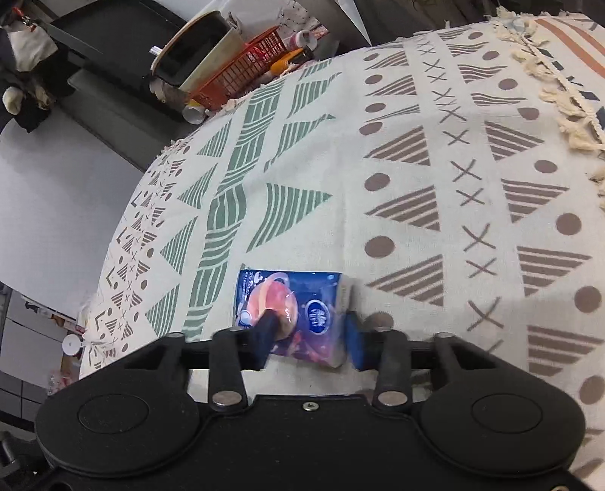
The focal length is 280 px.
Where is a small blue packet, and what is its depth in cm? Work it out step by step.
Position in the image: (309, 302)
Endpoints: (288, 356), (294, 271)
Size in the image = √((294 - 288)² + (356 - 271)²) = 85 px
Actual size ≈ 4.3 cm
Depth = focal length · actual size / size in the image = 280 · 4.3 / 85 = 14.2 cm
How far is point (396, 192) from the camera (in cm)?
16.9
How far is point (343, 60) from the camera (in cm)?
27.1
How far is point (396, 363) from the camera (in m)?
0.07
